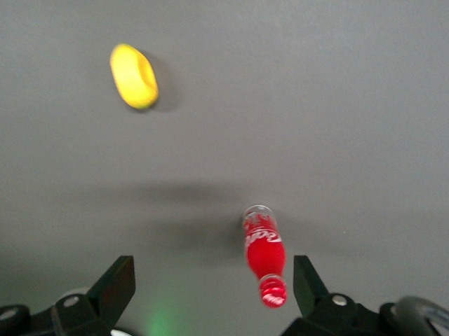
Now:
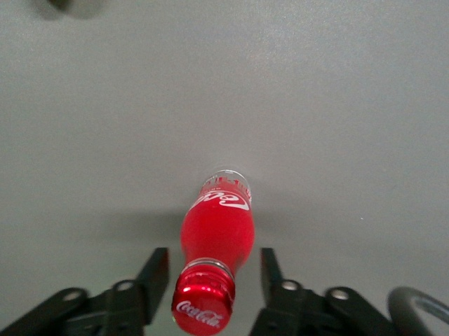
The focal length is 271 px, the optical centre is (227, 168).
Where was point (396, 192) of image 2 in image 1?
[367, 215]
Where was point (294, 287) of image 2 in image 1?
on the gripper
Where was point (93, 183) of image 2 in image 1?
[169, 214]
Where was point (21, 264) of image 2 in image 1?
hidden
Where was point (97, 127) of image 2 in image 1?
[172, 179]
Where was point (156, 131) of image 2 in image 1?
[212, 181]
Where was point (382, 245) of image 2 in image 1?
[358, 248]
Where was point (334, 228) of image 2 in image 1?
[327, 239]
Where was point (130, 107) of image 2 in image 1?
[195, 166]
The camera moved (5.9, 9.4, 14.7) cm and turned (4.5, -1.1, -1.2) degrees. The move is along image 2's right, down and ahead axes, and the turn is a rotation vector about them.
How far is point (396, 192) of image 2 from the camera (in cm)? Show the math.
Match in image 1: (367, 215)
Lens distortion: small
Corrected for the turn = (367, 215) rotated by (-4.5, 1.1, 1.2) degrees = (375, 241)
Parallax in y = 241 - 192 = 49 px
Pixels from centre = 241 - 168 = 73 px
Depth = (focal length × move down - pixels from centre × move ahead) / parallax = (271 × 9.4 - 73 × 14.7) / 49 = (2547.4 - 1073.1) / 49 = 1474.3 / 49 = 30.1 cm
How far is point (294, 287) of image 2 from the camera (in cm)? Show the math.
Match in image 1: it moves with the camera, so can't triangulate
Depth ≈ 10.1 cm
